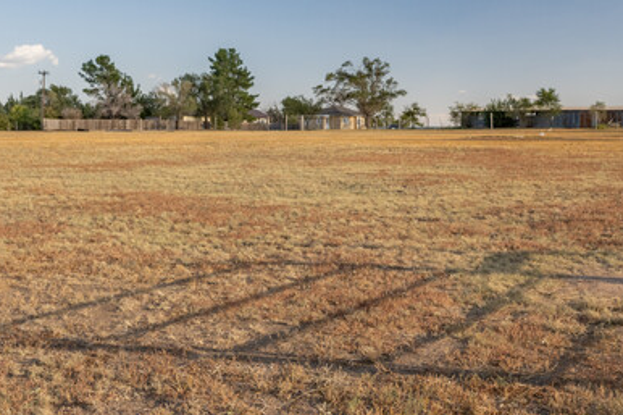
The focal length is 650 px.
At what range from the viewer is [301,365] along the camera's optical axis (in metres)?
5.67

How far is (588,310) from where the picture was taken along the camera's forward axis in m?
6.99

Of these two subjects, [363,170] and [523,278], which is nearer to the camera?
[523,278]

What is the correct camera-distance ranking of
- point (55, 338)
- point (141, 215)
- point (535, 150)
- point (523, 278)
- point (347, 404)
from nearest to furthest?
1. point (347, 404)
2. point (55, 338)
3. point (523, 278)
4. point (141, 215)
5. point (535, 150)

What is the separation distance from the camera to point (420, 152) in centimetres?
3724

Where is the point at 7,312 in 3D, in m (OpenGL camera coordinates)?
(-3.29, -1.10, -7.30)

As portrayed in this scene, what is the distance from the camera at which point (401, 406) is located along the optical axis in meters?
4.79

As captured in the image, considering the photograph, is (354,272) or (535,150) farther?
(535,150)

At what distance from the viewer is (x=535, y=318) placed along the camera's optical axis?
22.1 feet

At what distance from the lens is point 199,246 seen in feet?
35.4

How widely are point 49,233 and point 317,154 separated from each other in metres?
25.3

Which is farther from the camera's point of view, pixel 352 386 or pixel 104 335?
pixel 104 335

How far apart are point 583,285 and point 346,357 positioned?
12.4ft

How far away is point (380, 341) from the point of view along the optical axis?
623 cm

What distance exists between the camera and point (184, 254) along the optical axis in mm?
10177

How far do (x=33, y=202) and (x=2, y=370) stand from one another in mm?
11417

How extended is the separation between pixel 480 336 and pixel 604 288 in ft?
8.37

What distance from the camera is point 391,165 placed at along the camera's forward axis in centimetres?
2760

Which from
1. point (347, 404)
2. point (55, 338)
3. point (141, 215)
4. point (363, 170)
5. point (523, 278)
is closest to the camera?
point (347, 404)

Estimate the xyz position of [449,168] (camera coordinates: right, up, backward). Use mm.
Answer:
(5425, 1582, -25395)

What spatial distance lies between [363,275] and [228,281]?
1.76 metres

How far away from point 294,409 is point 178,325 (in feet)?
7.74

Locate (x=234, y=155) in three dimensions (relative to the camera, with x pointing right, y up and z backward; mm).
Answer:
(-4167, 2909, -35378)
